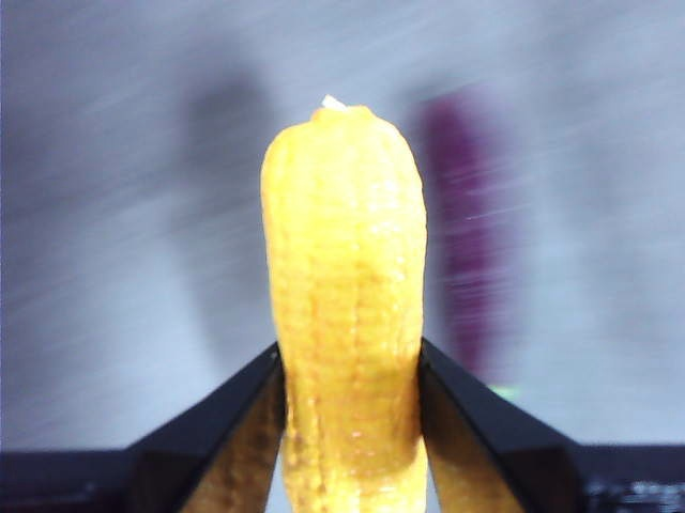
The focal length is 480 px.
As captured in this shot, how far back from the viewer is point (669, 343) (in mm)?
332

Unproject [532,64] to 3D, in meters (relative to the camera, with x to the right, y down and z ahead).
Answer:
(0.106, -0.112, 0.284)

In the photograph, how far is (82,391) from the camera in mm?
184

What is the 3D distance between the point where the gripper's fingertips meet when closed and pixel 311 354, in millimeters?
32

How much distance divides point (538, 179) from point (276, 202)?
22.5 centimetres

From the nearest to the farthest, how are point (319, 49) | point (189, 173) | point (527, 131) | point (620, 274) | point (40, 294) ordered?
point (40, 294) < point (189, 173) < point (319, 49) < point (527, 131) < point (620, 274)

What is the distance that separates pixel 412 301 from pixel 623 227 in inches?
9.88

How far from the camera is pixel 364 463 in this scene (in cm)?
10.3

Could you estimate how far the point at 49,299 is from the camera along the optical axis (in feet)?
0.591

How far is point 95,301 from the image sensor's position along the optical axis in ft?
0.613

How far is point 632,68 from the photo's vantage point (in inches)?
11.32

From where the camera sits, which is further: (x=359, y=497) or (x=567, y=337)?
(x=567, y=337)

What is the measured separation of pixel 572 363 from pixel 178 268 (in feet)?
0.767

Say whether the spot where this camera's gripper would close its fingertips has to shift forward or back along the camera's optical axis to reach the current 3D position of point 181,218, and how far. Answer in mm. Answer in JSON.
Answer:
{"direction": "forward", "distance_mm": 68}

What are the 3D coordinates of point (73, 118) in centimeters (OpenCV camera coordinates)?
(-10.5, -5.3, 18.5)

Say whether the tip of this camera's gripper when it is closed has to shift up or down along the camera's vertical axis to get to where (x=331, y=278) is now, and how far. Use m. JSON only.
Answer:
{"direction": "up", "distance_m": 0.023}

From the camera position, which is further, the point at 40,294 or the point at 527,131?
the point at 527,131

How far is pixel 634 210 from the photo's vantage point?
298 millimetres

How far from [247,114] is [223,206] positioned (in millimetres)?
42

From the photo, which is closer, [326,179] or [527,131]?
[326,179]

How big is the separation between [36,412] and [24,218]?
0.071 m

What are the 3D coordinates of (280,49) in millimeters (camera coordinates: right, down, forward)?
(-31, -94, 220)

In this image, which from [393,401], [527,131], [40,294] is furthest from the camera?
[527,131]

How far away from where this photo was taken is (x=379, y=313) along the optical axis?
10.0cm

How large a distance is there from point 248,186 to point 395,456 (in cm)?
16.1

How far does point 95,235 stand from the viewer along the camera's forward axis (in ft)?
0.614

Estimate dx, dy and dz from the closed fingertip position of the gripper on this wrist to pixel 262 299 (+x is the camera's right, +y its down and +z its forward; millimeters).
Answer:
(-39, -8, 83)
